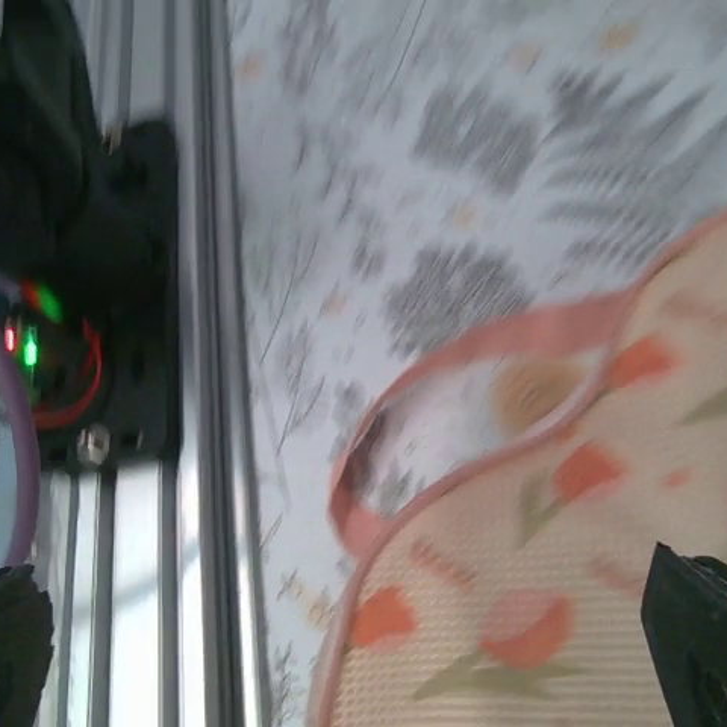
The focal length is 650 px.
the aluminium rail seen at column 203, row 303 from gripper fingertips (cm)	23.8
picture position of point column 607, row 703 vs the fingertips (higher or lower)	lower
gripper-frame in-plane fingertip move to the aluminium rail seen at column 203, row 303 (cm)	7.7 to the left, 3.4 down
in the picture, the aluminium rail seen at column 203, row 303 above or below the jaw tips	above
